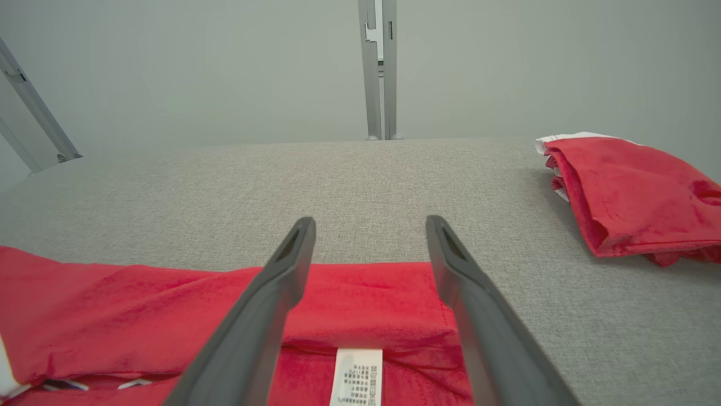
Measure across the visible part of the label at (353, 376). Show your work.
Real size ≈ 2.6 cm
Edges: (333, 376), (382, 378)
Size in pixels = sqrt((382 - 333)^2 + (378 - 376)^2) = 49 px
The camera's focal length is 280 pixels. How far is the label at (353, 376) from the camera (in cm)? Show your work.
Distance = focal length * real size / size in pixels = 280 * 2.6 / 49 = 14.9 cm
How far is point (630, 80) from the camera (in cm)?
60.9
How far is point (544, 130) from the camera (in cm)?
69.8
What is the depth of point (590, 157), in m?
0.246
